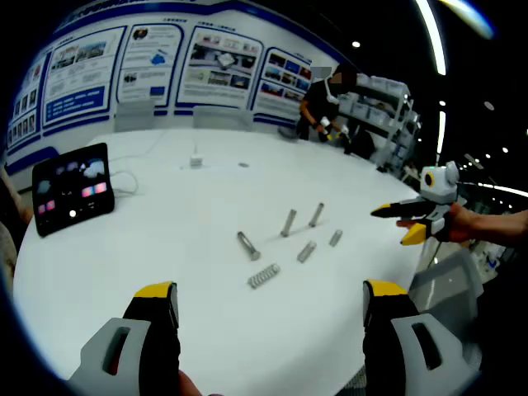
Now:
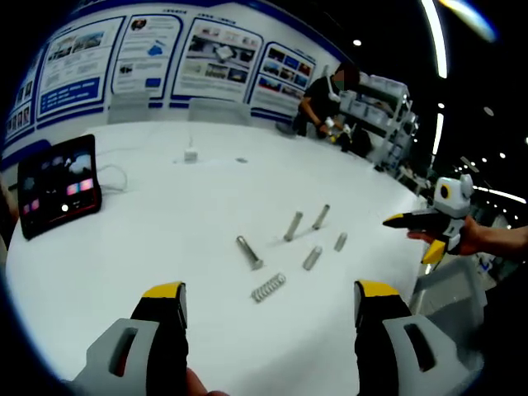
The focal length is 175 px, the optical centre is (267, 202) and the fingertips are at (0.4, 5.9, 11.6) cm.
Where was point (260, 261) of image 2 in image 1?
[257, 252]
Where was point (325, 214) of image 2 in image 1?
[320, 212]
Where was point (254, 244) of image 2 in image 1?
[253, 239]
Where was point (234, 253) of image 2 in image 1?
[234, 247]
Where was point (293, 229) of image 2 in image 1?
[288, 226]
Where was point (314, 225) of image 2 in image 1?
[310, 223]
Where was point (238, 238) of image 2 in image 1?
[238, 233]
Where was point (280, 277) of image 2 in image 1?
[275, 267]
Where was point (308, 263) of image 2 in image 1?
[302, 256]
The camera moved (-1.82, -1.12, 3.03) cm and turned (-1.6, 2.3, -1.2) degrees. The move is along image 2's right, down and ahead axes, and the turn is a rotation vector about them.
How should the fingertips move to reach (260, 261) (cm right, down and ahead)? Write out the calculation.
In image 1: (257, 252)
Lens distortion: small
Without the rotation = (257, 252) rotated by (1.6, -2.3, 1.2) degrees = (249, 247)
Parallax in y = 247 - 261 = -14 px
Pixels from centre = 247 - 202 = 45 px
Depth = (focal length * move down - pixels from centre * move ahead) / parallax = (175 * (-1.12) - 45 * 3.03) / (-14) = (-196 - 136.35) / (-14) = -332.35 / (-14) = 23.7 cm
Right of the camera: about -1.0 cm
Down from the camera: about 8.2 cm
Offset = (right, down, depth) - fingertips = (-1.0, 8.2, 23.7) - (0.4, 5.9, 11.6) = (-1.4, 2.3, 12.1) cm
Between the fingers? no
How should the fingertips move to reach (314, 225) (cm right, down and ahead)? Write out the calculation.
In image 1: (310, 223)
Lens distortion: small
Without the rotation = (310, 223) rotated by (1.6, -2.3, 1.2) degrees = (302, 219)
Parallax in x = 302 - 314 = -12 px
Pixels from centre = 302 - 267 = 35 px
Depth = (focal length * move right - pixels from centre * move ahead) / parallax = (175 * (-1.82) - 35 * 3.03) / (-12) = (-318.5 - 106.05) / (-12) = -424.55 / (-12) = 35.4 cm
Right of the camera: about 9.8 cm
Down from the camera: about 4.8 cm
Offset = (right, down, depth) - fingertips = (9.8, 4.8, 35.4) - (0.4, 5.9, 11.6) = (9.4, -1.1, 23.8) cm
Between the fingers? no
